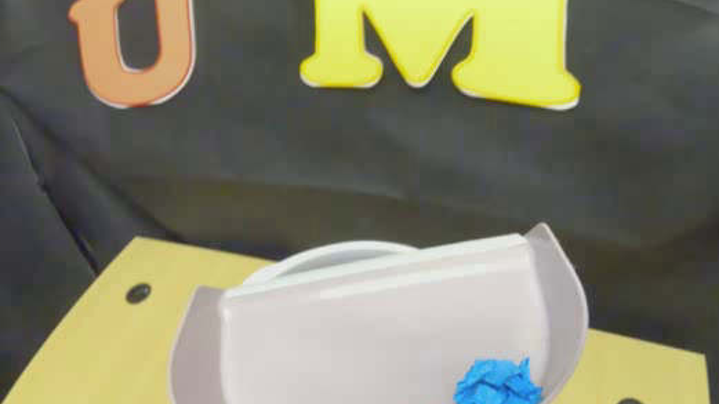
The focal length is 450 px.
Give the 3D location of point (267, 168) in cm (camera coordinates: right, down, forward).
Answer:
(-14.5, -6.5, 69.6)

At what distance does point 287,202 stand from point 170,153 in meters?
0.249

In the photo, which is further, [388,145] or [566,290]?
[388,145]

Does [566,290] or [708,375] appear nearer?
[566,290]

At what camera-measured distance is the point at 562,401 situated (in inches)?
18.83

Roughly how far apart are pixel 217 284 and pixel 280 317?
549 mm

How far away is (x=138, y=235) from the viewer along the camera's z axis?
0.959 m

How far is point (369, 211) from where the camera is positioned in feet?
2.198

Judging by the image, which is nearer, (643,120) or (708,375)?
(643,120)

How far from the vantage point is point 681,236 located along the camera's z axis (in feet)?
1.522

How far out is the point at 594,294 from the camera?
1.905 ft

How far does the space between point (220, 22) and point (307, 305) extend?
54.7 cm

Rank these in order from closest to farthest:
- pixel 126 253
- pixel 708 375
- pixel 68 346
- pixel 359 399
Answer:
pixel 359 399 → pixel 708 375 → pixel 68 346 → pixel 126 253

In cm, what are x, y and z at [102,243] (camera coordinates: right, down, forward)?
(-66.7, 7.4, 101.2)

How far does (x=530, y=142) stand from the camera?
0.517 m

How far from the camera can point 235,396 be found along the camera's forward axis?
18.9cm

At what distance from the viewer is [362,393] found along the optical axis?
0.180 metres

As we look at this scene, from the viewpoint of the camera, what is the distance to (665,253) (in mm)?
486

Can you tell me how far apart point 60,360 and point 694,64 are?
105.4 cm

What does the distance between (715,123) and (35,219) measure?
134.7cm

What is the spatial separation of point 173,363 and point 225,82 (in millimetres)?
557

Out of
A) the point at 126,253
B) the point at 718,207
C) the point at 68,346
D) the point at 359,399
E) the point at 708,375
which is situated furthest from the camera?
the point at 126,253

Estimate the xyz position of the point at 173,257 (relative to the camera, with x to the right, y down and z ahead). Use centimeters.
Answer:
(-37.0, 10.4, 81.7)
